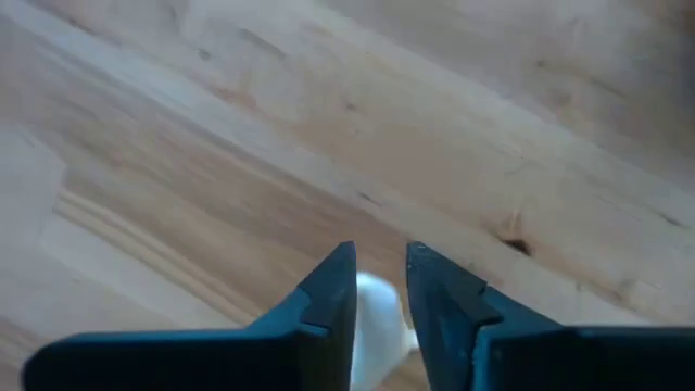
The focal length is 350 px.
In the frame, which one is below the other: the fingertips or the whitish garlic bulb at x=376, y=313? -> The whitish garlic bulb at x=376, y=313.
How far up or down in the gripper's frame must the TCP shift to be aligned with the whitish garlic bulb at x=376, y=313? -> Down: 3.0 cm.
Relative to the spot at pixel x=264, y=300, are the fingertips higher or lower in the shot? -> Higher.
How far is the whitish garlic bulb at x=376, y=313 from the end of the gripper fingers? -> Approximately 3.2 cm.
